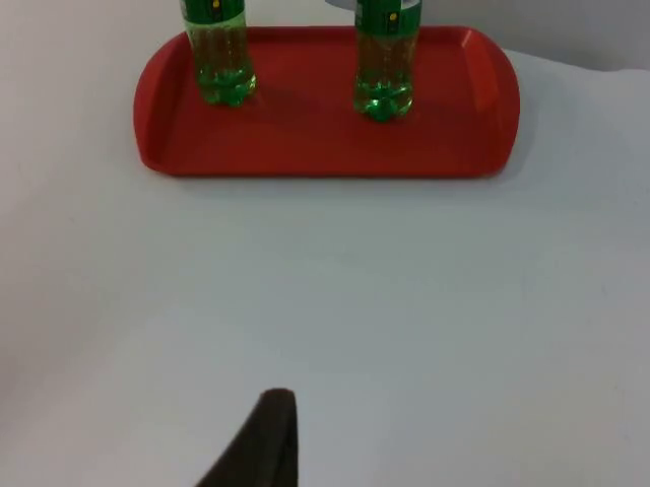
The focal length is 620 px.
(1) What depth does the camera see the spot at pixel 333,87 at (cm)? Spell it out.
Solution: Sixty-eight centimetres
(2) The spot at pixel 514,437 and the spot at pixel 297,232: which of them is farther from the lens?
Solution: The spot at pixel 297,232
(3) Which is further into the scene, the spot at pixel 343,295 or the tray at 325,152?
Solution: The tray at 325,152
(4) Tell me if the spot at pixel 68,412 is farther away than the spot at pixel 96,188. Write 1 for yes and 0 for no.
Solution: 0
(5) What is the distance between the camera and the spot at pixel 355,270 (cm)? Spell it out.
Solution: Fifty-one centimetres
